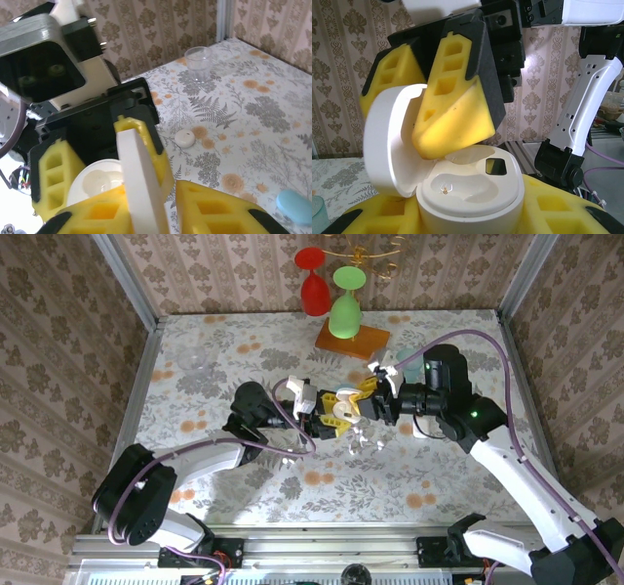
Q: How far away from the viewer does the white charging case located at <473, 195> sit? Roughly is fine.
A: 64 mm.
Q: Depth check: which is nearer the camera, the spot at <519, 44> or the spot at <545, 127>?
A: The spot at <519, 44>.
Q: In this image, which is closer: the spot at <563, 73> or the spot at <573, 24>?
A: The spot at <573, 24>.
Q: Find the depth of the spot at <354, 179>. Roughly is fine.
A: 537 mm.
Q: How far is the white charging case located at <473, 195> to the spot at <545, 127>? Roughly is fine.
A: 724 mm.
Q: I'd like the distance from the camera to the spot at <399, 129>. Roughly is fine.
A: 62 mm.
